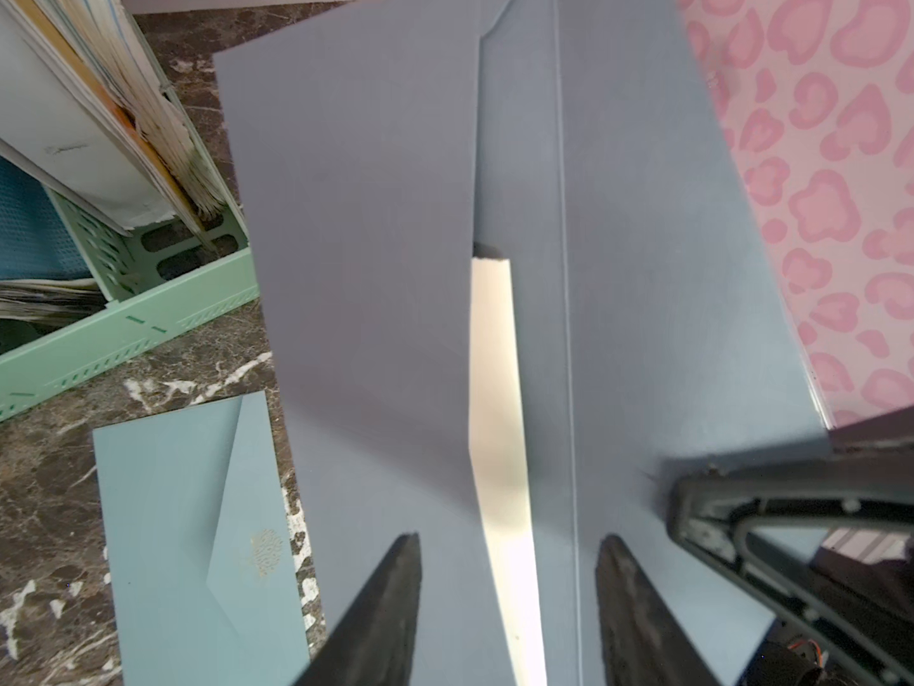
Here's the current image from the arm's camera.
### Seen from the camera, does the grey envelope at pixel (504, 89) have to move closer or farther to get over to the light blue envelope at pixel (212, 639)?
farther

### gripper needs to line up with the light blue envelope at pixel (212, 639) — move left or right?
left

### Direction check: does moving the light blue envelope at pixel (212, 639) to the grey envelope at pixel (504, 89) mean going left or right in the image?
right

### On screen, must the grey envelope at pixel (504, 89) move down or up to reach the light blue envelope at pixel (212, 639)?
down

